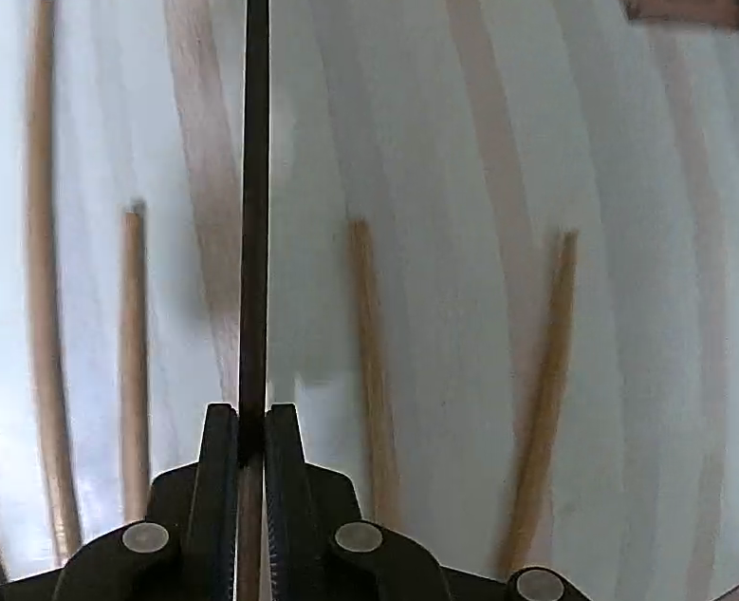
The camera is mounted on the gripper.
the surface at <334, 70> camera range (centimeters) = 13.8
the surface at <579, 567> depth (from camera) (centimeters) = 16.5
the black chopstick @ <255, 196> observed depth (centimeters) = 12.5
